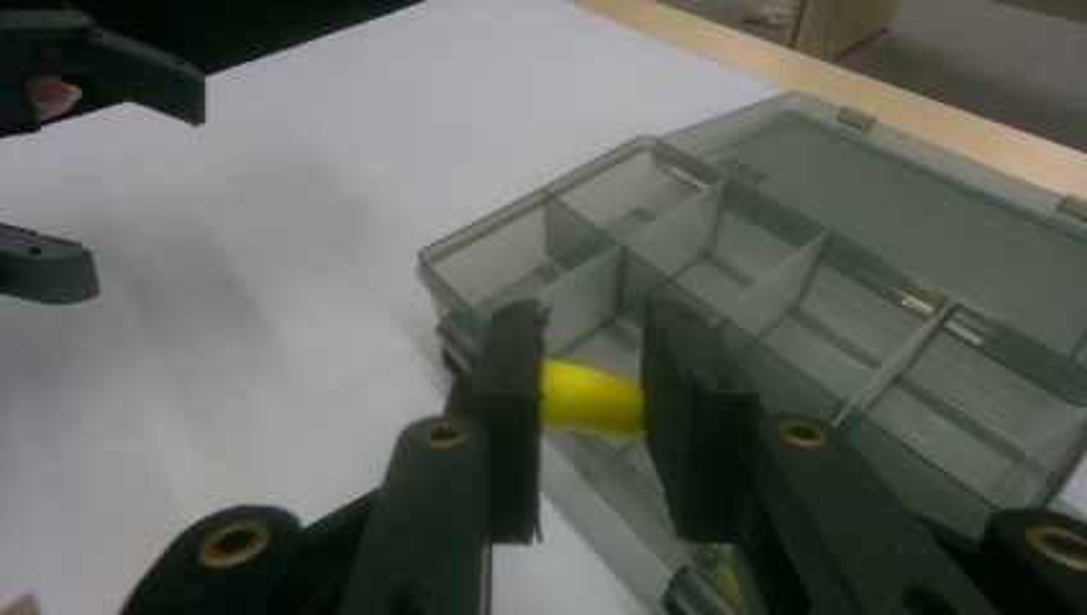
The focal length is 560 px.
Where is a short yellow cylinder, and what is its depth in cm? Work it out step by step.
Pixel: (588, 401)
Edge pixels: (588, 431), (599, 371)
Size in pixels = √((599 - 588)² + (431 - 371)²) = 61 px
Physical size ≈ 1.0 cm
Distance from the camera = focal length · physical size / size in pixels = 560 · 1.0 / 61 = 9.2 cm
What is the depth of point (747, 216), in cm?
24.4
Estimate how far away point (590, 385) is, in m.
0.092
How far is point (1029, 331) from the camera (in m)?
0.230
